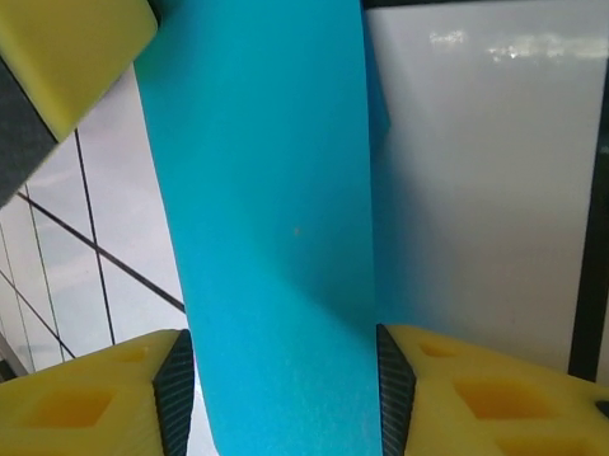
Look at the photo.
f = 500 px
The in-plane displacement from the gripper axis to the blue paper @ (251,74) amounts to 0.7 centimeters to the left and 3.9 centimeters up.
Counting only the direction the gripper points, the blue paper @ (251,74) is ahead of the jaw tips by 4.7 centimeters.
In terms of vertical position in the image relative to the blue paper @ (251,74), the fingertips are further down.
